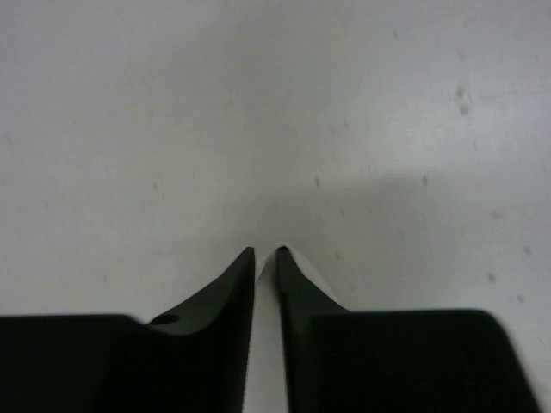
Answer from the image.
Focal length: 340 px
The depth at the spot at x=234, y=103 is 18.9 cm.
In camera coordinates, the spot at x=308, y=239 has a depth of 18.3 cm.
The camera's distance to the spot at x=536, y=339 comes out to 15.4 cm.
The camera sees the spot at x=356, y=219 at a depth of 17.4 cm.
